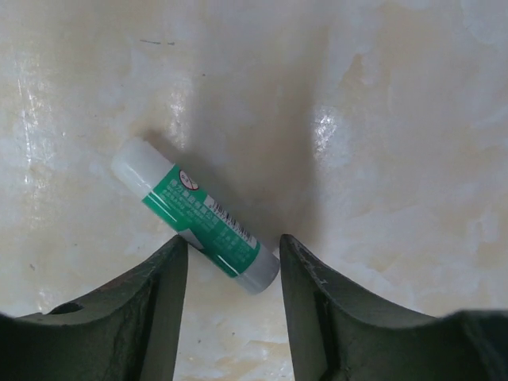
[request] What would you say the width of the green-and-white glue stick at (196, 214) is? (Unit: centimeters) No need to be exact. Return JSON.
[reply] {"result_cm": 2}
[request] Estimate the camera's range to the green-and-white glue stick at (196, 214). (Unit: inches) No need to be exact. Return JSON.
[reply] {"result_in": 5}
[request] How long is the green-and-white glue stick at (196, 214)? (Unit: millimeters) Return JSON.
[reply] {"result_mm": 80}
